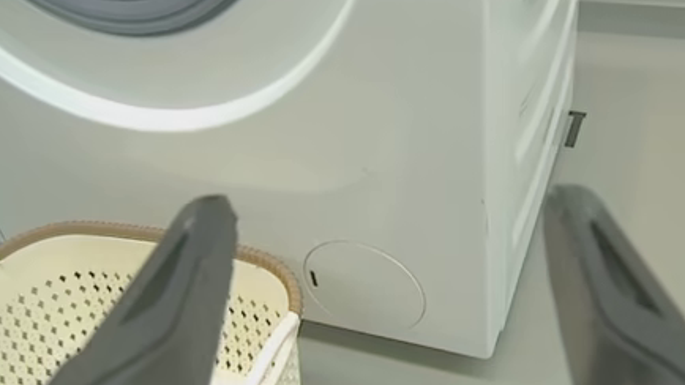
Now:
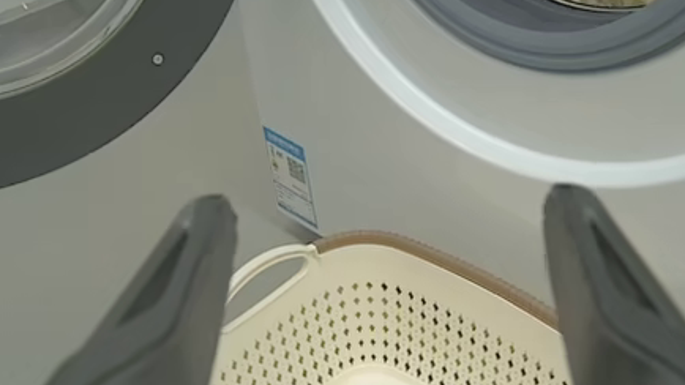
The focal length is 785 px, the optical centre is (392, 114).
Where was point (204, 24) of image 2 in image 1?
out of view
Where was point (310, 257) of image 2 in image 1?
out of view
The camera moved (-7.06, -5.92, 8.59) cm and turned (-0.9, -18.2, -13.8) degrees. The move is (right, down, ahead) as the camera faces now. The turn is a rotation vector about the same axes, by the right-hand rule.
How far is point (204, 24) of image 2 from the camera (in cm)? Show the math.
In image 1: out of view, so can't triangulate
Depth: about 60.9 cm
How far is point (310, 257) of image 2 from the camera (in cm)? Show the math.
In image 1: out of view, so can't triangulate
Depth: about 63.6 cm
